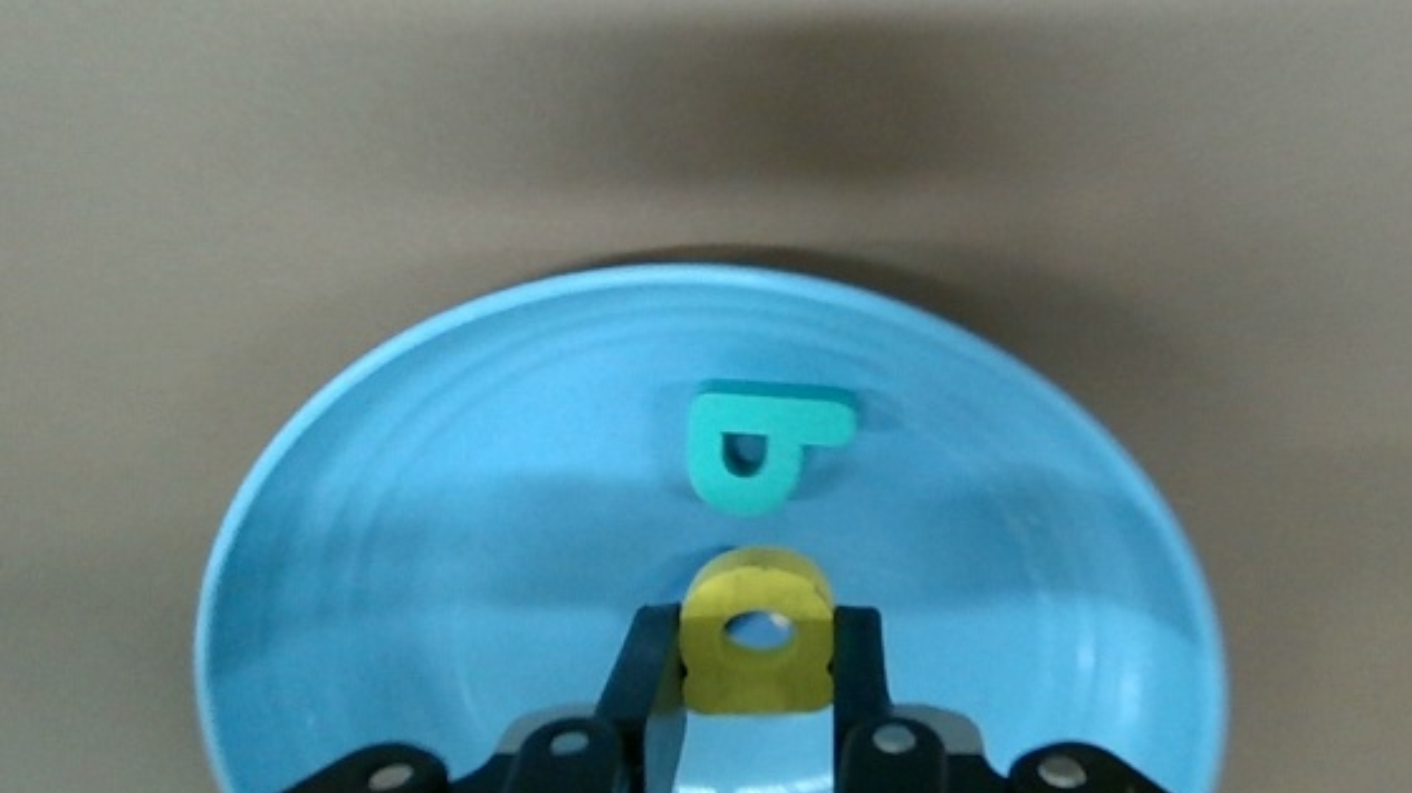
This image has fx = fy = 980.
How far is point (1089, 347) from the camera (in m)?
0.185
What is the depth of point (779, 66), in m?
0.169
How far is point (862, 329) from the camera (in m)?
0.168
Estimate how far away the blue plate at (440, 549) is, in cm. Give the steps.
Real size ≈ 17.1 cm
Edge pixels: (218, 538), (1183, 535)
Size in pixels = √((1183 - 218)² + (538 - 535)²) = 965 px
Distance from the camera = focal length · real size / size in pixels = 980 · 17.1 / 965 = 17.4 cm
